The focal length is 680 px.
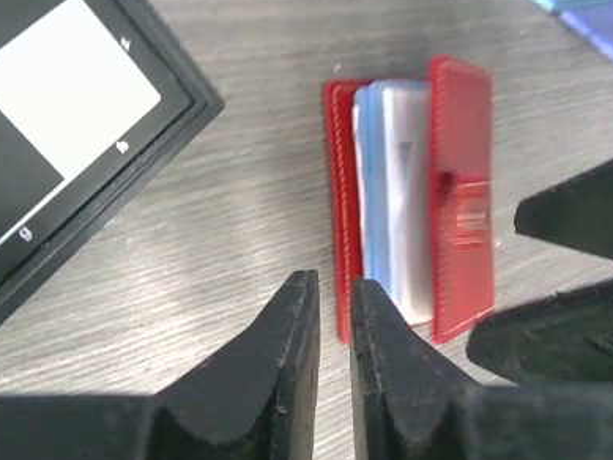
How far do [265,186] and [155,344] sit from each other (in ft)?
0.218

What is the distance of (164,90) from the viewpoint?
20.1 cm

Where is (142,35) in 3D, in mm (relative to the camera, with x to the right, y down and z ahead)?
(-47, -56, 196)

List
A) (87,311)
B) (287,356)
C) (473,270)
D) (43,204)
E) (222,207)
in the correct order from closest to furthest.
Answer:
(287,356) < (43,204) < (87,311) < (222,207) < (473,270)

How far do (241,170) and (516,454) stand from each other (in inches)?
8.39

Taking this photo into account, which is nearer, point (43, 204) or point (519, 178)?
point (43, 204)

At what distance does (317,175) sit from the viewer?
0.260m

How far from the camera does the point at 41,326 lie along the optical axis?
0.206 metres

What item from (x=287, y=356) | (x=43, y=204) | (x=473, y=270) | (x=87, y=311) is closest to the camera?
(x=287, y=356)

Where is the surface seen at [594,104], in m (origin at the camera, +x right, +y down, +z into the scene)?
(0.158, -0.069, 0.362)

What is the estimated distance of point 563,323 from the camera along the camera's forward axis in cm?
17.2

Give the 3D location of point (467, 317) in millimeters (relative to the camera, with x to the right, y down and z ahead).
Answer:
(62, 33, 260)

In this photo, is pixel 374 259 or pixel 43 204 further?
pixel 374 259

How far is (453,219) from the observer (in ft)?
0.812

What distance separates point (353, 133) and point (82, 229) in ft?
0.359

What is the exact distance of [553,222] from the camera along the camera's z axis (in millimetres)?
252

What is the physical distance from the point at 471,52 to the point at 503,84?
2.6 cm

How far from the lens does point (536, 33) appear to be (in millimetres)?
330

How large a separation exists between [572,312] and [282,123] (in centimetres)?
12.5

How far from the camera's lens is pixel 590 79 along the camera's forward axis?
35.8cm

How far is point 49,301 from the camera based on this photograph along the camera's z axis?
0.207 m
